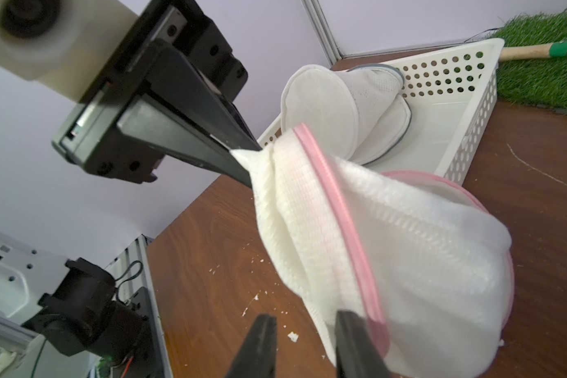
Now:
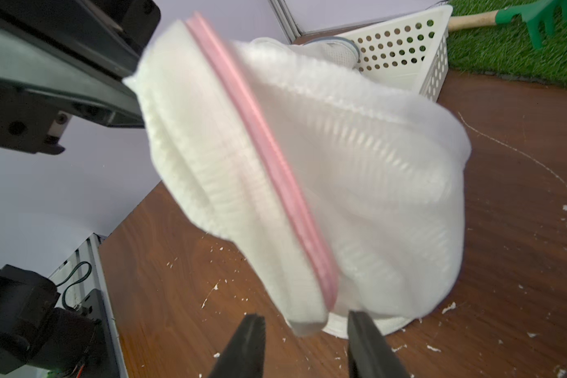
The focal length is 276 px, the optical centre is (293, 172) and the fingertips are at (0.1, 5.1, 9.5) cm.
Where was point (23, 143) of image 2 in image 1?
[136, 176]
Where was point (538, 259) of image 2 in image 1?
out of view
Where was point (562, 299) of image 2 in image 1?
out of view
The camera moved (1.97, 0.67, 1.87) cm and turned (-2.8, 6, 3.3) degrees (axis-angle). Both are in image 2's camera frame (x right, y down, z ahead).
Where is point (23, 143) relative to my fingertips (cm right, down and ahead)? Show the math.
Match in image 1: (136, 176)
Lens distortion: small
Corrected for the turn = (136, 176) rotated by (2.8, -6, -3.3) degrees = (95, 173)
Disparity in x = 95 - 23 = 72 px
Pixels from centre = 95 - 293 = -198 px
Depth = (focal length · move right - pixels from centre · move ahead) / disparity = (276 · 1.97 - (-198) · 1.87) / 72 = (543.72 - (-370.26)) / 72 = 913.98 / 72 = 12.7 cm
Right of the camera = (x - centre x) · depth / focal length = (23 - 293) · 12.7 / 276 = -12.4 cm
Down from the camera = (y - centre y) · depth / focal length = (143 - 172) · 12.7 / 276 = -1.3 cm
From the fingertips = (right, down, depth) - fingertips = (-12.4, -1.3, 12.7) - (0.1, 5.1, 9.5) = (-12.5, -6.4, 3.2) cm
Is that point where the fingertips would close? no
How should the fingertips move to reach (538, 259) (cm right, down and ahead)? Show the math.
Match in image 1: out of view, so can't triangulate
Estimated depth ≈ 21.2 cm
Right of the camera ≈ 18.8 cm
Down from the camera ≈ 6.2 cm
From the fingertips = (right, down, depth) - fingertips = (18.8, 6.2, 21.2) - (0.1, 5.1, 9.5) = (18.7, 1.1, 11.7) cm
Is that point where the fingertips would close? no
